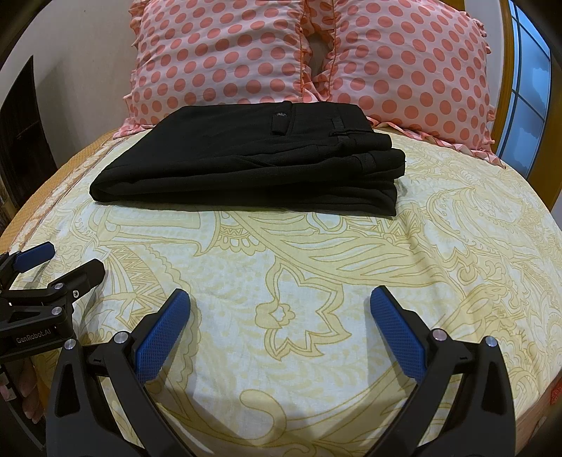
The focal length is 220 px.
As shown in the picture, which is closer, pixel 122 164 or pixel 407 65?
pixel 122 164

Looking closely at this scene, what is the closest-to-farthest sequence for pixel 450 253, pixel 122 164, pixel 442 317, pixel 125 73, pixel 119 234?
pixel 442 317, pixel 450 253, pixel 119 234, pixel 122 164, pixel 125 73

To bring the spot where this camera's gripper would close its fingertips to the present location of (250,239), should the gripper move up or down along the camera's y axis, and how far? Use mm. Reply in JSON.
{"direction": "up", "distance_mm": 29}

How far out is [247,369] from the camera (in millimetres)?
85

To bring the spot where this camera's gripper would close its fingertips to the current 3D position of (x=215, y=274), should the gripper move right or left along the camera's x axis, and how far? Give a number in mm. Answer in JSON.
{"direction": "left", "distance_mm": 40}

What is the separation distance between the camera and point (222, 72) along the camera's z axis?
31.9cm

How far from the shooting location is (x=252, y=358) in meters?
0.090

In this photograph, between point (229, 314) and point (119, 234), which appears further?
point (119, 234)

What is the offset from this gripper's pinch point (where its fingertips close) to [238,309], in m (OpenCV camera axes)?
(-0.024, 0.007, -0.021)

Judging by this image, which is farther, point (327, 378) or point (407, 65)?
point (407, 65)

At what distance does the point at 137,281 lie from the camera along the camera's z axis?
0.116 metres

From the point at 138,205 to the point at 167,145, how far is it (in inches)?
3.56

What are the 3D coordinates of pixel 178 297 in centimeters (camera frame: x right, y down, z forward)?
(-5.0, 3.4, 9.4)

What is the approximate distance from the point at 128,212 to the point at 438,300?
0.256m

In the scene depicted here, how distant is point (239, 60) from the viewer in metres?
0.308

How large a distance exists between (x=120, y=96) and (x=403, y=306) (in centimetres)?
81.6

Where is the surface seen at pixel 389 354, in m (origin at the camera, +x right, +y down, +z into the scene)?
(0.055, 0.064, 0.086)

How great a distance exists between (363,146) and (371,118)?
23.6 cm

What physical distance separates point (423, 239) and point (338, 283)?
0.077 m

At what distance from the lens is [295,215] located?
0.163m

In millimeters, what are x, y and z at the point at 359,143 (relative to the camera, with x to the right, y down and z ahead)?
(64, -70, 160)

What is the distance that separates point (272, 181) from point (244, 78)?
0.302m

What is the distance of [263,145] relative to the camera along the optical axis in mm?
192

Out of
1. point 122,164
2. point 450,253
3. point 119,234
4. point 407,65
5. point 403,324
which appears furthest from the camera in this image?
point 407,65

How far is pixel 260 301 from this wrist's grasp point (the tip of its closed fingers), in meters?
0.021

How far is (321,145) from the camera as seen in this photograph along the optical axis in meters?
0.173

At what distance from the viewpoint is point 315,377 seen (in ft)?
0.269
